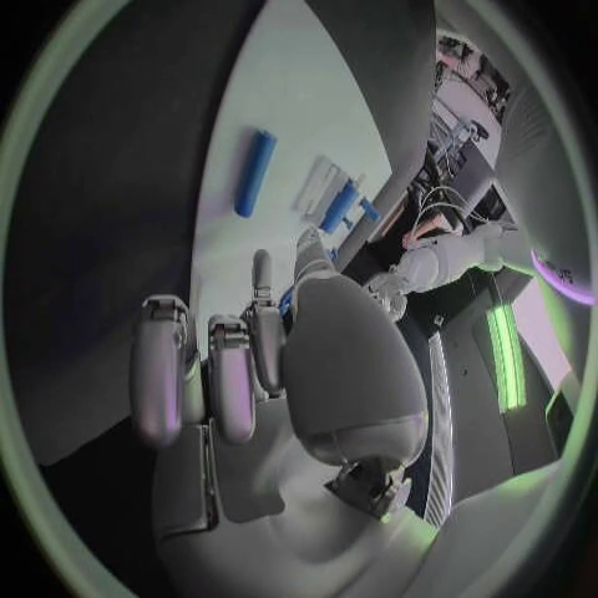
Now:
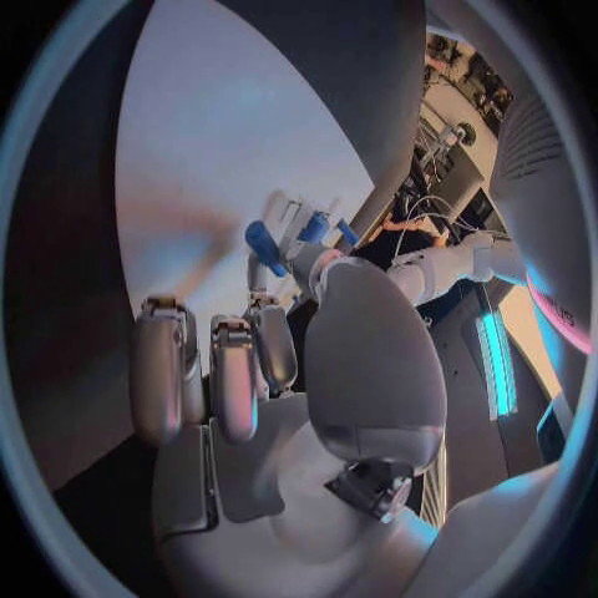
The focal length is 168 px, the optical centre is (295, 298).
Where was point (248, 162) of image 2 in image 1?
[307, 125]
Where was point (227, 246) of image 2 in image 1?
[280, 193]
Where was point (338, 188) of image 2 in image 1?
[363, 166]
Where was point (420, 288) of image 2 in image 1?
[434, 271]
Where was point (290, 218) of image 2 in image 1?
[330, 180]
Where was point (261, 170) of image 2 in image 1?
[314, 133]
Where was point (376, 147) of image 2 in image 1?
[395, 134]
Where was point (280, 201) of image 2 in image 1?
[325, 163]
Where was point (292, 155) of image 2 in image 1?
[335, 127]
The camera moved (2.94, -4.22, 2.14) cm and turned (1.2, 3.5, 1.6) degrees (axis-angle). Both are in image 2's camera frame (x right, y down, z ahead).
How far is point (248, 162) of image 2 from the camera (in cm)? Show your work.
Match in image 1: (307, 125)
Lens distortion: too large to triangulate
Depth ≈ 8.9 cm
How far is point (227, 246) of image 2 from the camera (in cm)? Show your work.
Match in image 1: (280, 193)
Lens distortion: too large to triangulate
Depth ≈ 12.6 cm
